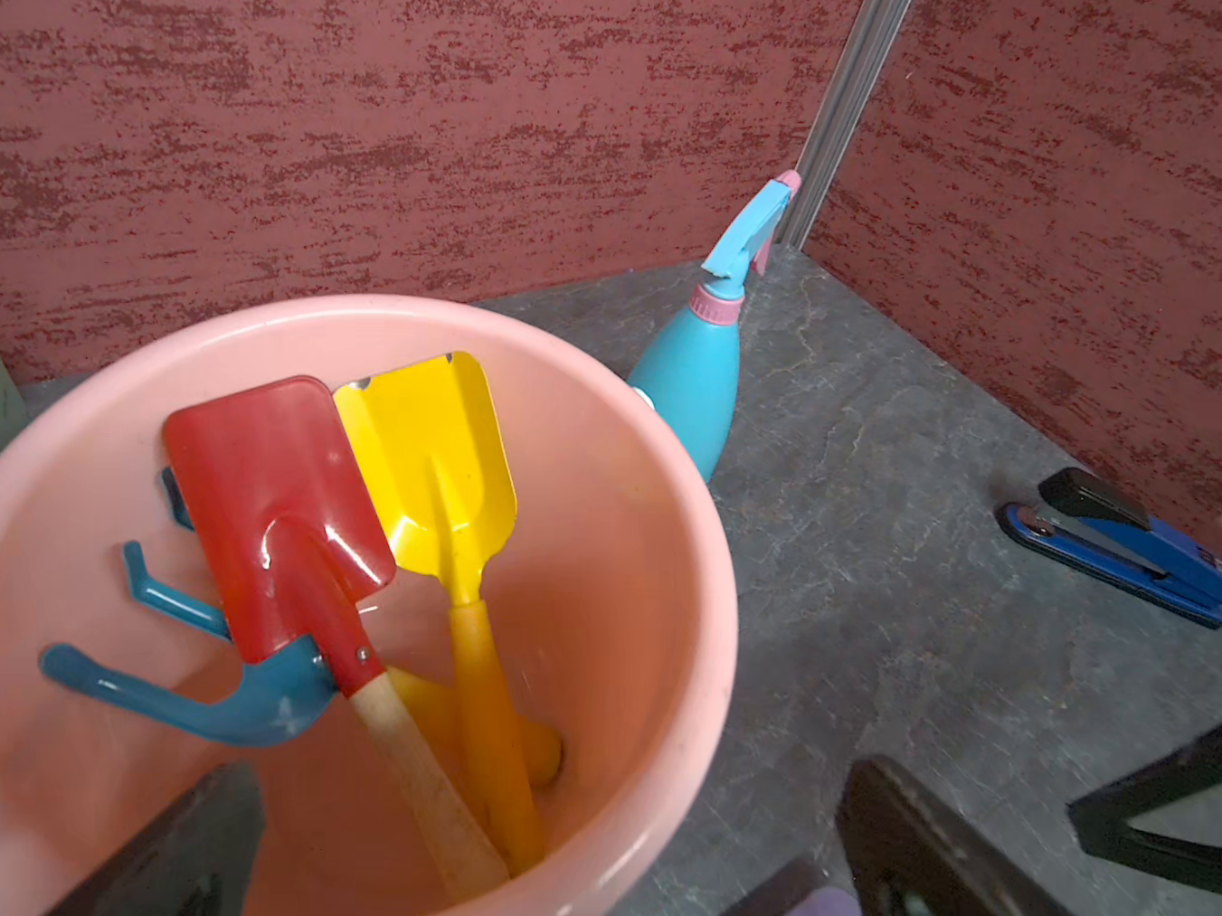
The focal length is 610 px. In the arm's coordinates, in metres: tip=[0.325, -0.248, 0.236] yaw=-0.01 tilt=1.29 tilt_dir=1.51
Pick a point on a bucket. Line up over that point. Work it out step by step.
Bucket: at (42, 773)
Where the gripper would land: (514, 873)
Offset right in the picture: about -0.107 m
Offset up in the picture: about 0.018 m
Picture right, in the arm's axes = (cos(yaw), sin(yaw)) = (cos(-0.01), sin(-0.01)) = (1.000, -0.010)
Picture up, in the arm's axes = (-sin(yaw), cos(yaw)) = (0.010, 1.000)
Move = offset right * picture right + offset up * picture up = -0.107 * (1.000, -0.010) + 0.018 * (0.010, 1.000) = (-0.107, 0.019) m
Target = tip + move = (0.325, -0.248) + (-0.107, 0.019) = (0.218, -0.229) m
Length of the move = sqrt((-0.107)^2 + 0.019^2) = 0.109 m
Already lined up (within 0.02 m)? 0.109 >= 0.02, so no
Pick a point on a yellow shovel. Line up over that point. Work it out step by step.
Yellow shovel: at (421, 415)
Where the gripper would land: (514, 873)
Offset right in the picture: about -0.043 m
Offset up in the picture: about 0.165 m
Picture right, in the arm's axes = (cos(yaw), sin(yaw)) = (cos(-0.01), sin(-0.01)) = (1.000, -0.010)
Picture up, in the arm's axes = (-sin(yaw), cos(yaw)) = (0.010, 1.000)
Move = offset right * picture right + offset up * picture up = -0.043 * (1.000, -0.010) + 0.165 * (0.010, 1.000) = (-0.041, 0.165) m
Target = tip + move = (0.325, -0.248) + (-0.041, 0.165) = (0.284, -0.083) m
Length of the move = sqrt((-0.041)^2 + 0.165^2) = 0.170 m
Already lined up (within 0.02 m)? 0.170 >= 0.02, so no
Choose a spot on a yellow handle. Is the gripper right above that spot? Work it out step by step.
Yellow handle: at (481, 686)
Where the gripper would land: (514, 873)
Offset right in the picture: about -0.005 m
Offset up in the picture: about 0.086 m
Picture right, in the arm's axes = (cos(yaw), sin(yaw)) = (cos(-0.01), sin(-0.01)) = (1.000, -0.010)
Picture up, in the arm's axes = (-sin(yaw), cos(yaw)) = (0.010, 1.000)
Move = offset right * picture right + offset up * picture up = -0.005 * (1.000, -0.010) + 0.086 * (0.010, 1.000) = (-0.004, 0.086) m
Target = tip + move = (0.325, -0.248) + (-0.004, 0.086) = (0.321, -0.162) m
Length of the move = sqrt((-0.004)^2 + 0.086^2) = 0.086 m
Lined up (within 0.02 m)? 0.086 >= 0.02, so no
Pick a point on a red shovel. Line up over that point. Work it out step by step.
Red shovel: at (259, 449)
Where the gripper would land: (514, 873)
Offset right in the picture: about -0.099 m
Offset up in the picture: about 0.133 m
Picture right, in the arm's axes = (cos(yaw), sin(yaw)) = (cos(-0.01), sin(-0.01)) = (1.000, -0.010)
Picture up, in the arm's axes = (-sin(yaw), cos(yaw)) = (0.010, 1.000)
Move = offset right * picture right + offset up * picture up = -0.099 * (1.000, -0.010) + 0.133 * (0.010, 1.000) = (-0.098, 0.134) m
Target = tip + move = (0.325, -0.248) + (-0.098, 0.134) = (0.227, -0.114) m
Length of the move = sqrt((-0.098)^2 + 0.134^2) = 0.166 m
Already lined up (within 0.02 m)? 0.166 >= 0.02, so no
